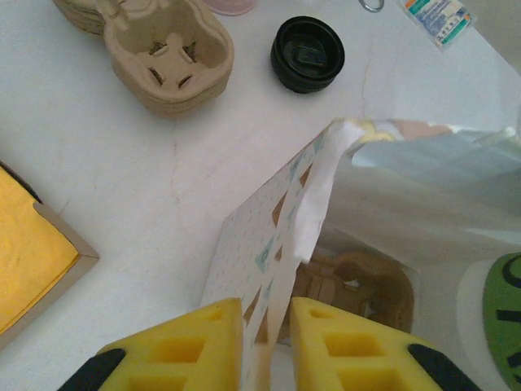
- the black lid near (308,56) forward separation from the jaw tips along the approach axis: 370 millimeters
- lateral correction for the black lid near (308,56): right
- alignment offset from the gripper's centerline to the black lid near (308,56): 55 millimeters to the right, 55 millimeters up
